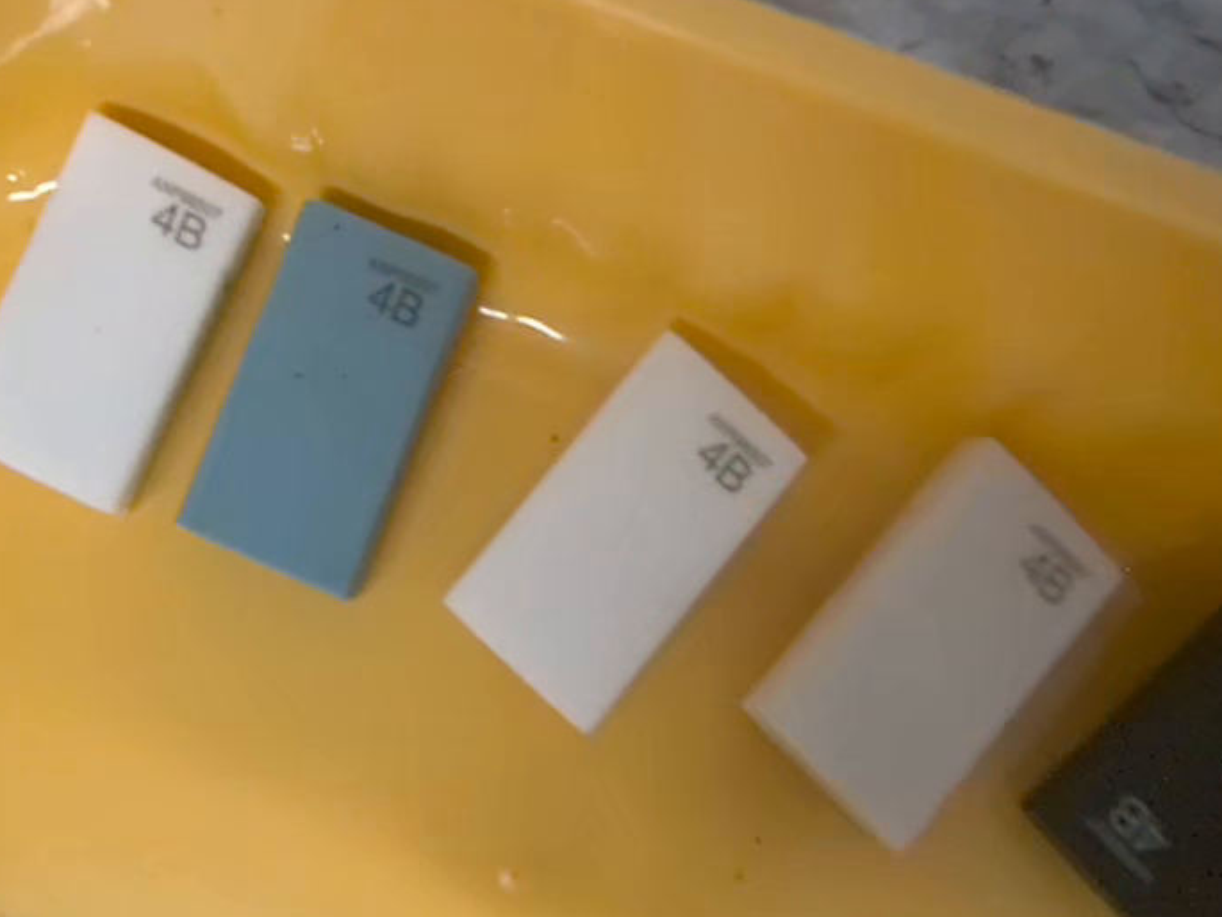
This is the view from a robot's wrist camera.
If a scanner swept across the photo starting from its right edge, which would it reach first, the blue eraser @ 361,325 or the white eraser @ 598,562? The white eraser.
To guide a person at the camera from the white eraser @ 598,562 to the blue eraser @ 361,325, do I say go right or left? Left.
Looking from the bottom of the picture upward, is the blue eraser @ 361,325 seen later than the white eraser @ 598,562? Yes.
